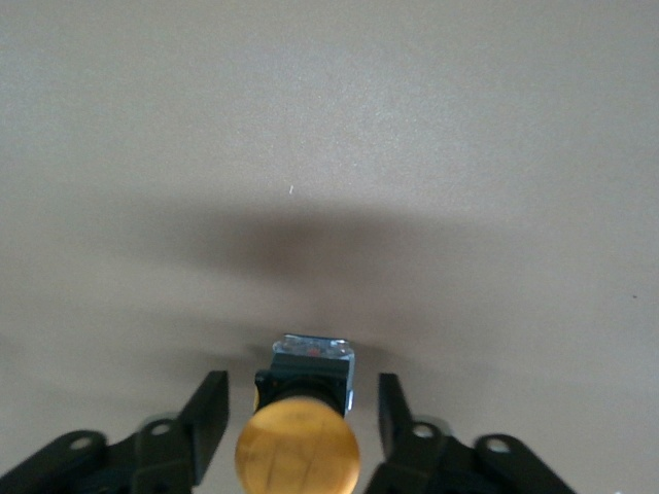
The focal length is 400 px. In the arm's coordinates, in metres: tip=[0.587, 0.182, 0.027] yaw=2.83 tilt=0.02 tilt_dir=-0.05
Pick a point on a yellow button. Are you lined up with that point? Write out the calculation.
Yellow button: at (296, 448)
Spot straight below the gripper: (305, 393)
Error right in the picture ≈ 0.000 m
Error up in the picture ≈ 0.003 m
Picture right, in the arm's axes = (cos(yaw), sin(yaw)) = (cos(2.83), sin(2.83)) = (-0.952, 0.307)
Picture up, in the arm's axes = (-sin(yaw), cos(yaw)) = (-0.307, -0.952)
Move = error right × picture right + error up × picture up = 0.000 × (-0.952, 0.307) + 0.003 × (-0.307, -0.952) = (-0.001, -0.003) m
New position = tip + move = (0.587, 0.182) + (-0.001, -0.003) = (0.586, 0.179) m
Length of the move = √((-0.001)² + (-0.003)²) = 0.003 m
Lined up (within 0.02 m)? 0.003 < 0.02, so yes
